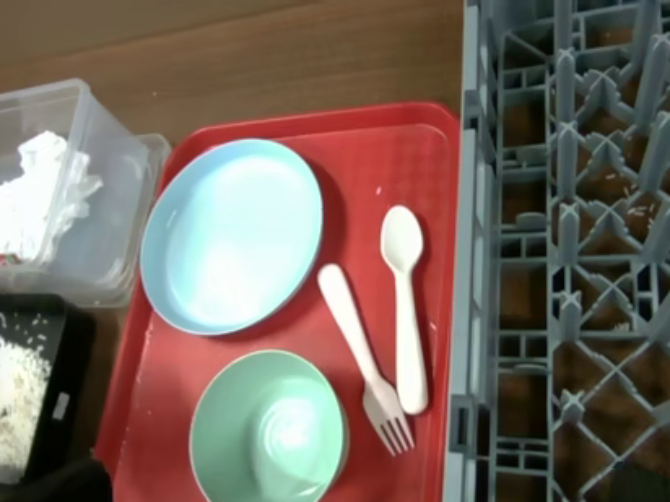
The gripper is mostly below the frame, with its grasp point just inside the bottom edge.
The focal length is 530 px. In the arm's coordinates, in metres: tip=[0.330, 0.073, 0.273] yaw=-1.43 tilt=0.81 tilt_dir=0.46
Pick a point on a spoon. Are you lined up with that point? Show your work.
Spoon: pixel (400, 228)
Where the gripper would land if lowered vertically: (492, 476)
Offset right in the image: about -0.058 m
Offset up in the image: about 0.184 m
Image right, in the arm's axes = (cos(yaw), sin(yaw)) = (cos(-1.43), sin(-1.43)) = (0.140, -0.990)
Image up, in the arm's axes = (-sin(yaw), cos(yaw)) = (0.990, 0.140)
Move = offset right * image right + offset up * image up = -0.058 * (0.140, -0.990) + 0.184 * (0.990, 0.140) = (0.174, 0.083) m
Target = tip + move = (0.330, 0.073) + (0.174, 0.083) = (0.504, 0.156) m
Length of the move = sqrt(0.174^2 + 0.083^2) = 0.193 m
Lined up (within 0.02 m)? 0.193 >= 0.02, so no
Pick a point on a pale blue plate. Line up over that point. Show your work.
Pale blue plate: pixel (234, 228)
Where the gripper would land if lowered vertically: (492, 476)
Offset right in the image: about -0.214 m
Offset up in the image: about 0.211 m
Image right, in the arm's axes = (cos(yaw), sin(yaw)) = (cos(-1.43), sin(-1.43)) = (0.140, -0.990)
Image up, in the arm's axes = (-sin(yaw), cos(yaw)) = (0.990, 0.140)
Move = offset right * image right + offset up * image up = -0.214 * (0.140, -0.990) + 0.211 * (0.990, 0.140) = (0.179, 0.241) m
Target = tip + move = (0.330, 0.073) + (0.179, 0.241) = (0.509, 0.314) m
Length of the move = sqrt(0.179^2 + 0.241^2) = 0.300 m
Already lined up (within 0.02 m)? 0.300 >= 0.02, so no
